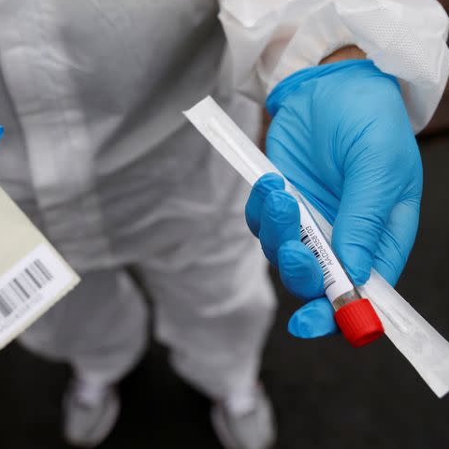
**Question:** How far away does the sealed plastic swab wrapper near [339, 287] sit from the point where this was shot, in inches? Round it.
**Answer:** 18 inches

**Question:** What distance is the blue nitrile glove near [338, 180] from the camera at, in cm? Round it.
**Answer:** 48 centimeters

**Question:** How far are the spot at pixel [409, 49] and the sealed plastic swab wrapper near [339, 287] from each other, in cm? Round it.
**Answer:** 13 centimeters

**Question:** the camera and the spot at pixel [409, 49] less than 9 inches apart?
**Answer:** nope

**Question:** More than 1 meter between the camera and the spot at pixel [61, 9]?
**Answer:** nope

